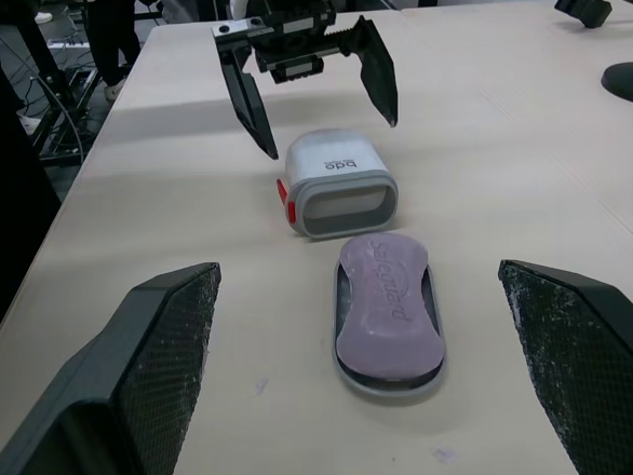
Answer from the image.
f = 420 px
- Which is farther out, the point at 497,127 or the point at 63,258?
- The point at 497,127 is the more distant one.
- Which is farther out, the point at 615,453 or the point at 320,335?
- The point at 320,335 is the more distant one.
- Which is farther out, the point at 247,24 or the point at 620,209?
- The point at 620,209 is the more distant one.
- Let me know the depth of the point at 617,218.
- Close to 28.6 cm.
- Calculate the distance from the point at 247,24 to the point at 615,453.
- The distance is about 26.1 cm.
